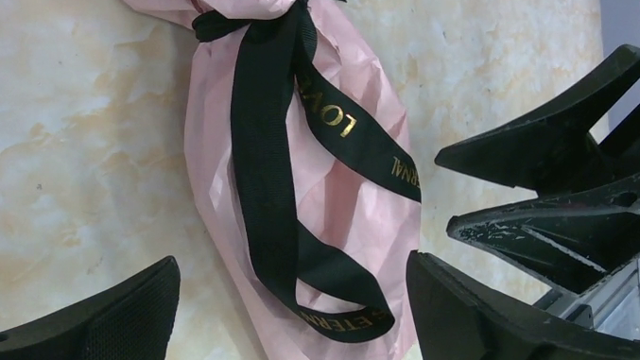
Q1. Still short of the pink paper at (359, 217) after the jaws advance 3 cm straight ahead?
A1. Yes.

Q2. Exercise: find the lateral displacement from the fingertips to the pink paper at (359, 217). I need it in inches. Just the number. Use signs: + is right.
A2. 1.4

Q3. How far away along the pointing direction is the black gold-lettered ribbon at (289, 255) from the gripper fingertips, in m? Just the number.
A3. 0.019

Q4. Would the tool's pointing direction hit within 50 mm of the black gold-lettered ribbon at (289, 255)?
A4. Yes.

